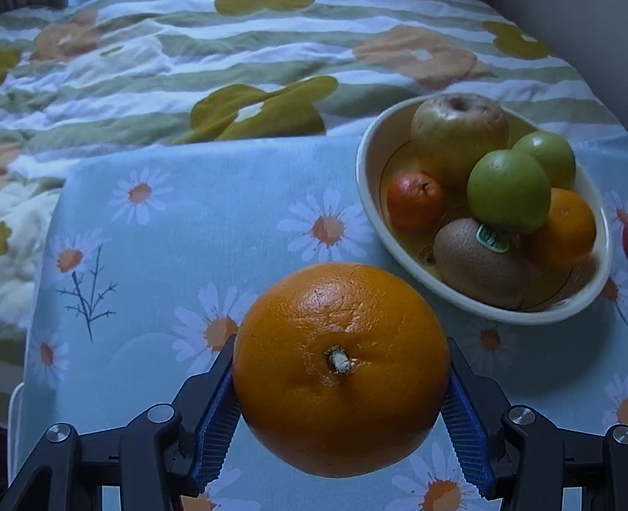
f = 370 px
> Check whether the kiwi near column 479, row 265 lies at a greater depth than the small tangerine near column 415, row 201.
no
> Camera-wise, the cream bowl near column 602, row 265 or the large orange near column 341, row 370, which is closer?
large orange
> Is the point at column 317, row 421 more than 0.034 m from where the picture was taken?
yes
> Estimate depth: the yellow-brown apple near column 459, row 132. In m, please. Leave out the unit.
0.210
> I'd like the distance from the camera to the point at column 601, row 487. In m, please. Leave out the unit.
0.049
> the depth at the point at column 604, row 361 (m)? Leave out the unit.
0.196
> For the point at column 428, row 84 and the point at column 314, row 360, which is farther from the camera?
point at column 428, row 84
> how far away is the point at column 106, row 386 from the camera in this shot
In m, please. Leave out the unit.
0.187
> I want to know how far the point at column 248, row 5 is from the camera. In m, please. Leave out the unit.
0.775
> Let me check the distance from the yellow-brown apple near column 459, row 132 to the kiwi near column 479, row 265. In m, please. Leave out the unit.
0.086
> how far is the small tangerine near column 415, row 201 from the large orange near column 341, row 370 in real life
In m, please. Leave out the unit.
0.166
